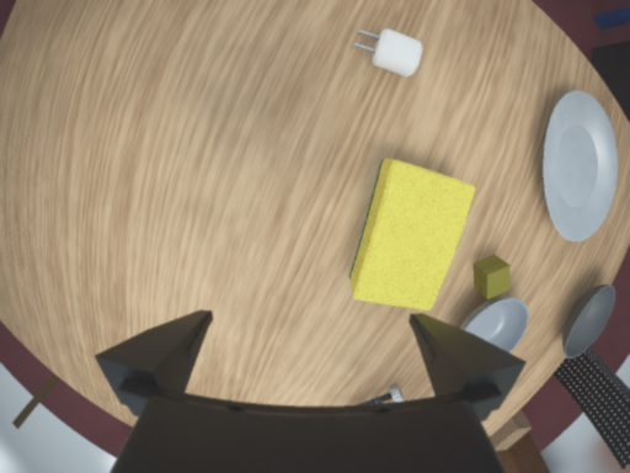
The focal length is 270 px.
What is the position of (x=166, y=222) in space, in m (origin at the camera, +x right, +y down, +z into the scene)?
(-0.139, -0.013, 0.224)

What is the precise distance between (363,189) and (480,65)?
163 mm

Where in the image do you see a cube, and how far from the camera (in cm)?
[491,276], 20.5 cm

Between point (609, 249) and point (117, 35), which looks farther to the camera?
point (609, 249)

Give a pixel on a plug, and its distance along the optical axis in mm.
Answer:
(394, 51), 153 mm

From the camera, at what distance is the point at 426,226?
18.3cm

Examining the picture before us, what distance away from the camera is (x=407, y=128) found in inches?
7.71

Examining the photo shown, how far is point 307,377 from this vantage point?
0.914 ft

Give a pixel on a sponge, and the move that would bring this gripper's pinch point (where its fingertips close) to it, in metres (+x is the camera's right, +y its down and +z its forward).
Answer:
(409,235), offset (0.070, -0.034, 0.080)

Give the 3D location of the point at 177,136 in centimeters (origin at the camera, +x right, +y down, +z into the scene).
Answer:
(-11.9, -8.7, 20.0)

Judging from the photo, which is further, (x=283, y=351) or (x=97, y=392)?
(x=97, y=392)

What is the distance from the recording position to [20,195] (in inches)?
8.42

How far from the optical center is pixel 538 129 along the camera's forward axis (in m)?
0.187

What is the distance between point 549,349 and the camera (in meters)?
0.276

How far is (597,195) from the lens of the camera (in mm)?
194

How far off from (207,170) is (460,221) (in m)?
0.208

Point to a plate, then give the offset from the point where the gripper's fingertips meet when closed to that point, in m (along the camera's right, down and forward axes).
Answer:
(580,165), offset (0.304, -0.115, 0.084)

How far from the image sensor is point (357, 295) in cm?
20.1

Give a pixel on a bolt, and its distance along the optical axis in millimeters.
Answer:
(393, 394), 264 millimeters

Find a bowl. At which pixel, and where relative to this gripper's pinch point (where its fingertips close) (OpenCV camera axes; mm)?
(500, 322), offset (219, 66, 144)

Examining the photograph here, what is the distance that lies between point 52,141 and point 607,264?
2.564 feet

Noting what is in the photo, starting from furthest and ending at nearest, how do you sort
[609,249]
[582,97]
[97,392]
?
[97,392] → [609,249] → [582,97]

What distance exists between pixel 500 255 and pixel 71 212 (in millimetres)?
478
